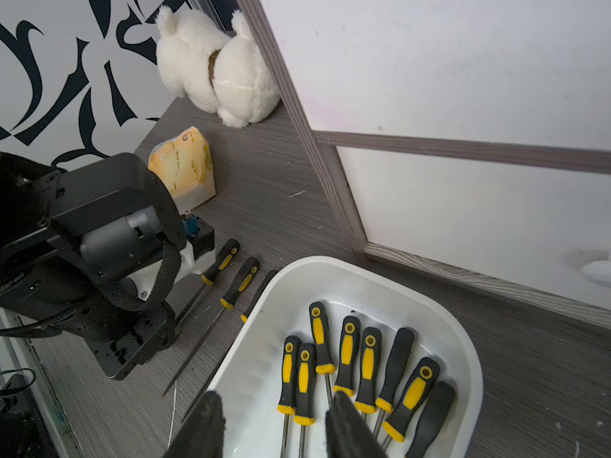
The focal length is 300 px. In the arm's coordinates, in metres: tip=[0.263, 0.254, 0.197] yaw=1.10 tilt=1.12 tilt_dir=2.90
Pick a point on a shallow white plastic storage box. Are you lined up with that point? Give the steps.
Shallow white plastic storage box: pixel (388, 306)
Where the gripper would land, going straight down: (384, 436)
Error right in the image ≈ 0.025 m
Error up in the image ≈ 0.081 m
Image right, in the arm's axes = (cos(yaw), sin(yaw)) = (cos(1.10), sin(1.10)) = (0.454, 0.891)
Image up, in the arm's axes = (-sin(yaw), cos(yaw)) = (-0.891, 0.454)
Move = error right · image right + error up · image up = 0.025 · (0.454, 0.891) + 0.081 · (-0.891, 0.454) = (-0.061, 0.059) m
Goal = tip + move = (0.263, 0.254) + (-0.061, 0.059) = (0.202, 0.313) m
Distance to move = √((-0.061)² + 0.059²) = 0.085 m
Lined up (within 0.02 m)? 0.085 ≥ 0.02, so no
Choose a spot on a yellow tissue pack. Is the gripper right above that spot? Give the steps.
Yellow tissue pack: pixel (181, 158)
Where the gripper would land, going straight down: (384, 436)
Error right in the image ≈ -0.233 m
Error up in the image ≈ 0.341 m
Image right, in the arm's axes = (cos(yaw), sin(yaw)) = (cos(1.10), sin(1.10)) = (0.454, 0.891)
Image up, in the arm's axes = (-sin(yaw), cos(yaw)) = (-0.891, 0.454)
Move = error right · image right + error up · image up = -0.233 · (0.454, 0.891) + 0.341 · (-0.891, 0.454) = (-0.410, -0.053) m
Goal = tip + move = (0.263, 0.254) + (-0.410, -0.053) = (-0.147, 0.201) m
Distance to move = √((-0.410)² + (-0.053)²) = 0.413 m
Lined up (within 0.02 m)? 0.413 ≥ 0.02, so no
